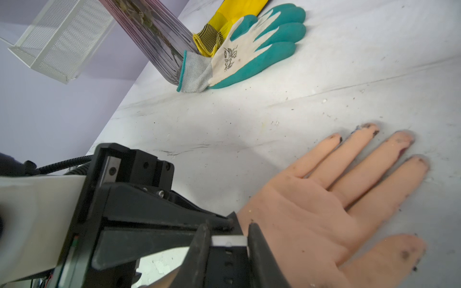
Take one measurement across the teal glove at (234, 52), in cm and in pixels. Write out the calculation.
True size ≈ 21.8 cm
Edge pixels: (179, 82), (305, 15)
Size in the image = √((305 − 179)² + (82 − 15)²) = 143 px
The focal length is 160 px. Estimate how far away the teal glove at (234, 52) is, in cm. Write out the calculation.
Depth = focal length × true size / size in the image = 160 × 21.8 / 143 = 24.4 cm
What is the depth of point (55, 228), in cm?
9.6
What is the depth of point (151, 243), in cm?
9.7
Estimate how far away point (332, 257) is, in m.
0.12
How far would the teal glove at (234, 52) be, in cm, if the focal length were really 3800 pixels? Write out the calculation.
Depth = focal length × true size / size in the image = 3800 × 21.8 / 143 = 579.3 cm
